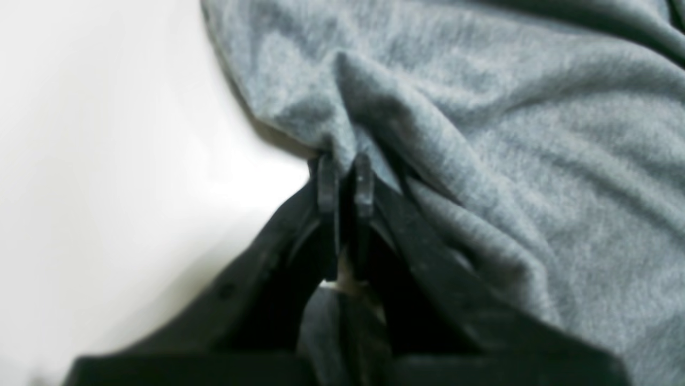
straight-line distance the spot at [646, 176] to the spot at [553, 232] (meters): 0.056
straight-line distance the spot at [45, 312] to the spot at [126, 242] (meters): 0.033
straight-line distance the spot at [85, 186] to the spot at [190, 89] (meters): 0.050
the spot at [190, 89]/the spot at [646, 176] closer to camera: spot at [190, 89]
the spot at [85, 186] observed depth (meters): 0.100
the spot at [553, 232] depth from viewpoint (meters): 0.126
